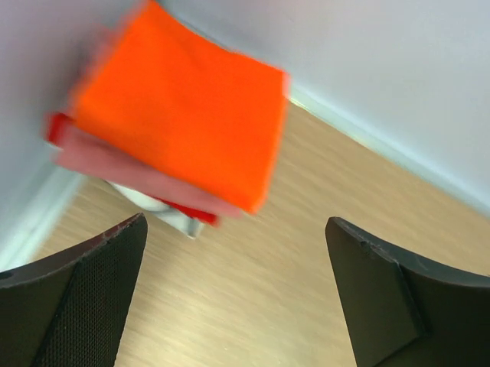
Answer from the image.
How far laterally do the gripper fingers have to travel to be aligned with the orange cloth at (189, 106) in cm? left 6.1
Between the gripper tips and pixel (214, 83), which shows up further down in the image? the gripper tips
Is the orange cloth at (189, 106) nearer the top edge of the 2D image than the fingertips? yes
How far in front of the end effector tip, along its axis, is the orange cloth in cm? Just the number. 21.4
